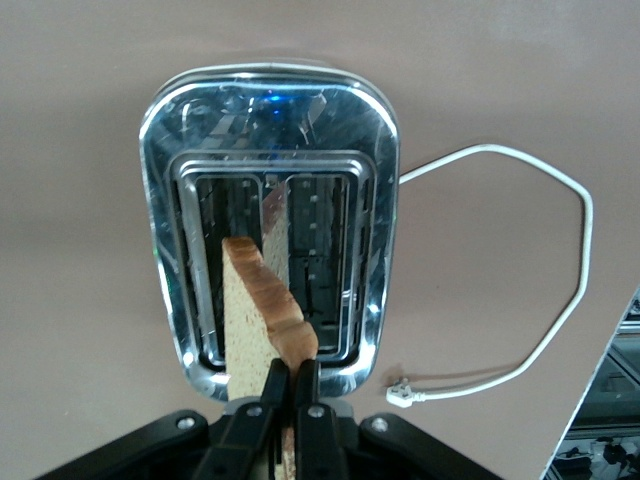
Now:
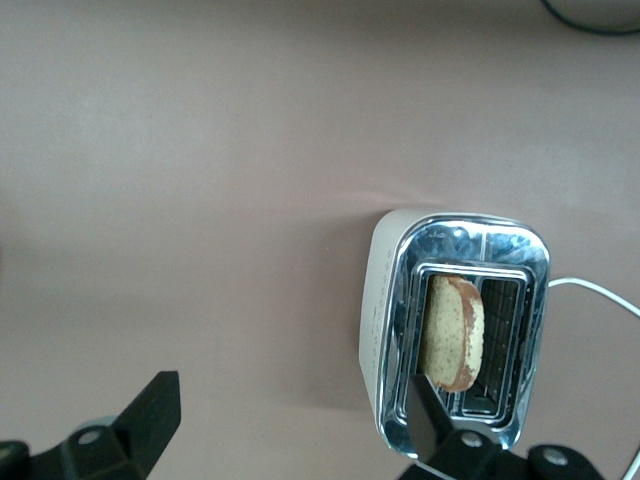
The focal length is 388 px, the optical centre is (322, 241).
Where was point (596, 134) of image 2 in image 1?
out of view
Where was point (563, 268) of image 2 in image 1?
[476, 132]
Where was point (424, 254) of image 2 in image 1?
[178, 145]
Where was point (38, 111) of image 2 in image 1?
out of view
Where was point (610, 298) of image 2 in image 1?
[537, 167]
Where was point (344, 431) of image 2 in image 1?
hidden
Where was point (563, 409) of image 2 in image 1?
[471, 299]
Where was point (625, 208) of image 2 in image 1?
[571, 34]
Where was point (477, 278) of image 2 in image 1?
[281, 177]
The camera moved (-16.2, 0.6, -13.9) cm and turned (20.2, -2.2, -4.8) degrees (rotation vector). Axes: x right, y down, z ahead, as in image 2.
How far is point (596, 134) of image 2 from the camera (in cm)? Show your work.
Match in image 1: out of view, so can't triangulate
Depth by eye ≈ 52.7 cm
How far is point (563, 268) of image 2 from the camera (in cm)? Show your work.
Match in image 1: (476, 132)
Lens distortion: small
Corrected for the turn = (476, 132) rotated by (-20.2, 2.2, 4.8) degrees = (492, 284)
Shift in x = 492 − 563 = -71 px
Pixels from centre = 492 − 322 = 170 px
Depth = (focal length × move right − pixels from centre × move ahead) ÷ shift = (388 × (-16.2) − 170 × (-13.9)) ÷ (-71) = (-6285.6 − (-2363)) ÷ (-71) = -3922.6 ÷ (-71) = 55.2 cm
